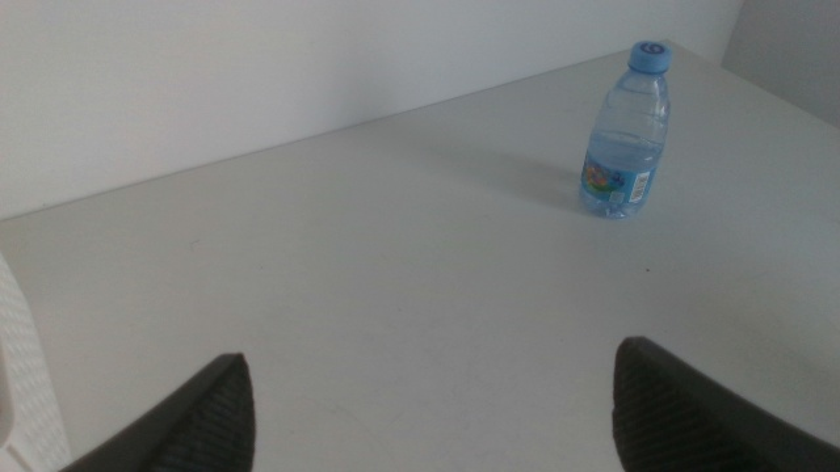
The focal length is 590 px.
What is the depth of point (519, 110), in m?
0.710
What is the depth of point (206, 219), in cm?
57.0
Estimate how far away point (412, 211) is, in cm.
57.6
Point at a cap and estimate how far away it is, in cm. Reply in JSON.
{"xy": [651, 53], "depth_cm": 46.7}
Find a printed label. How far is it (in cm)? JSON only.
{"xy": [613, 185], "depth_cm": 53.9}
